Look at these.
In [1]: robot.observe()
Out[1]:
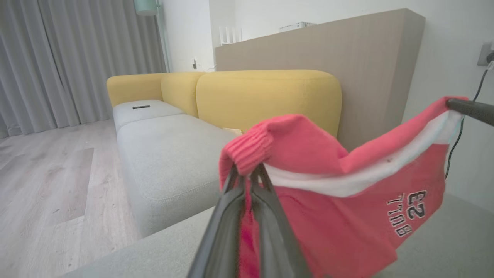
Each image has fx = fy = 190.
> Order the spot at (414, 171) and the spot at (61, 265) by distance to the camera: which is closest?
spot at (414, 171)
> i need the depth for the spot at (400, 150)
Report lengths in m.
0.144
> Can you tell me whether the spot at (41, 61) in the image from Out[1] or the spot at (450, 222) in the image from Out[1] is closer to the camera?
spot at (450, 222) in the image from Out[1]
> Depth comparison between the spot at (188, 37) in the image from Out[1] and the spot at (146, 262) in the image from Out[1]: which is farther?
spot at (188, 37) in the image from Out[1]
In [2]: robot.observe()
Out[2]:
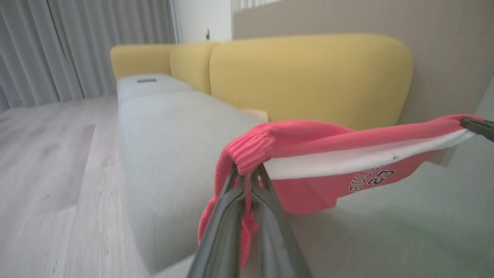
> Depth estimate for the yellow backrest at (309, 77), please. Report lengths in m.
0.656
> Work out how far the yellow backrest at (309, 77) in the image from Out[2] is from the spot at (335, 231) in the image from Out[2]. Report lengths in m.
0.531
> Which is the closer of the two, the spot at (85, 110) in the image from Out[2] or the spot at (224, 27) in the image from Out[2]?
spot at (224, 27) in the image from Out[2]
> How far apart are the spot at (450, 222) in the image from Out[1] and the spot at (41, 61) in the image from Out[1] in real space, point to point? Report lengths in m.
4.078
